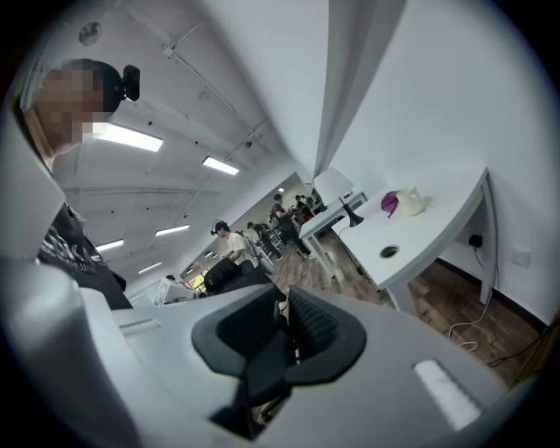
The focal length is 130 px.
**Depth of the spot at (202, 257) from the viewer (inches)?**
It's roughly 173.4in from the lens.

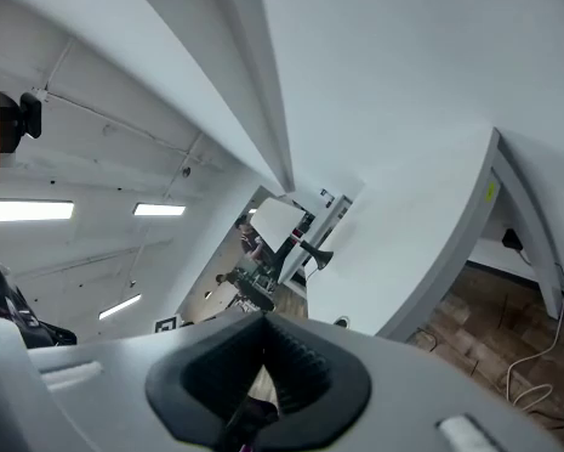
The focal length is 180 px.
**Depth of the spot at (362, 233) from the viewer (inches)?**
It's roughly 24.7in from the lens.

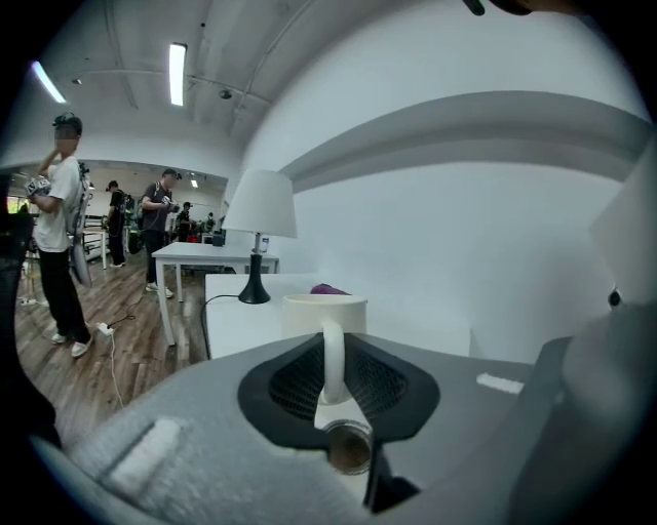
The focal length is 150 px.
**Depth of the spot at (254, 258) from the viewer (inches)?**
It's roughly 16.0in from the lens.

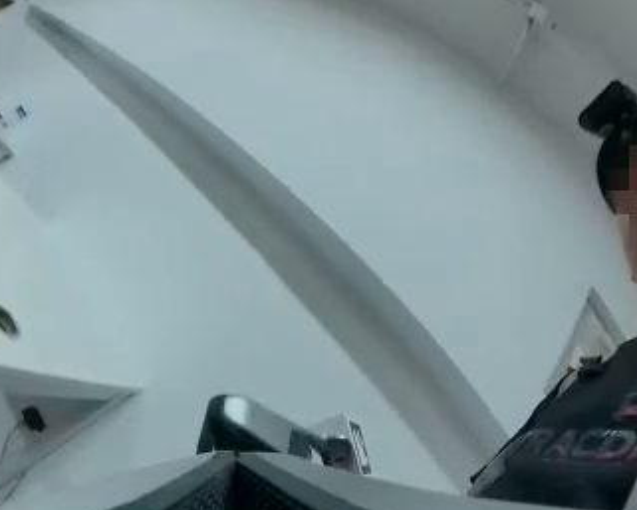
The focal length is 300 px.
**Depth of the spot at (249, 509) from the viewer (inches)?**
It's roughly 3.1in from the lens.

